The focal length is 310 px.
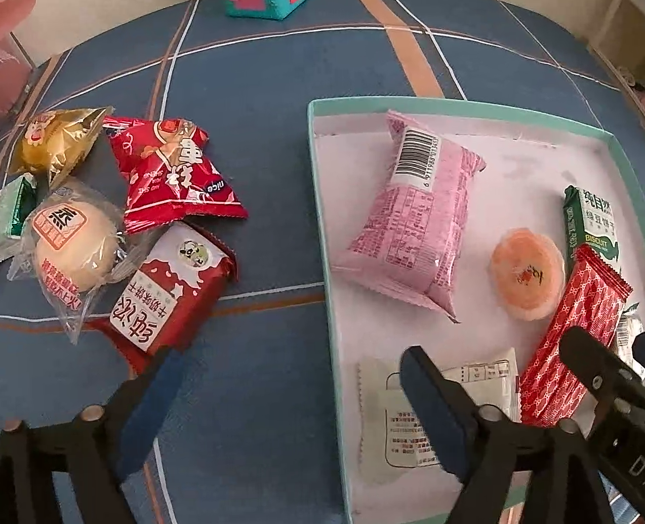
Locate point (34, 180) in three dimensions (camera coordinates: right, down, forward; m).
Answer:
(-0.235, -0.070, 0.168)

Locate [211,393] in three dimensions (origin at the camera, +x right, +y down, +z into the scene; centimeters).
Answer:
(-5.5, 6.7, 14.2)

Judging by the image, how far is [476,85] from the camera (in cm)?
20.8

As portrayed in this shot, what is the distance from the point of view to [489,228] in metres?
0.17

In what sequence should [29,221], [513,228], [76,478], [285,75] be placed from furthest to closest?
[285,75]
[513,228]
[29,221]
[76,478]

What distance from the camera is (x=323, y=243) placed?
5.36 inches

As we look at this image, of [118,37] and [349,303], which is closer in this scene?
[349,303]

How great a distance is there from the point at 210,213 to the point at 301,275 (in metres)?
0.06

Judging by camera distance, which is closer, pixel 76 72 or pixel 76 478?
pixel 76 478

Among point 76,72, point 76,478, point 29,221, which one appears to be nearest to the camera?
point 76,478

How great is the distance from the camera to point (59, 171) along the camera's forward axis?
0.492 ft

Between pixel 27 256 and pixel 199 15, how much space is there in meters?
0.30

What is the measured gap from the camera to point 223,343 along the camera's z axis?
0.15 m

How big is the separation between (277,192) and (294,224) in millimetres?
22

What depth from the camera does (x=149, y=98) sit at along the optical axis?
0.650 ft

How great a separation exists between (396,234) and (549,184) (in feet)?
0.51

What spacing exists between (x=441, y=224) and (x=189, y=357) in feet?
0.46

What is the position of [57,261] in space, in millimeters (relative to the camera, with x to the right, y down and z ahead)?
(-130, -1, 113)

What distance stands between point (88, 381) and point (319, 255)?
0.16m

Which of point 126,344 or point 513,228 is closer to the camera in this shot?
point 126,344

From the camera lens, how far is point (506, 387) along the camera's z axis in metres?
0.12

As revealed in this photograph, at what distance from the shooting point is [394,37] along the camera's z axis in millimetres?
220

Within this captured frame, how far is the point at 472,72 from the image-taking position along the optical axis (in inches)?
8.40
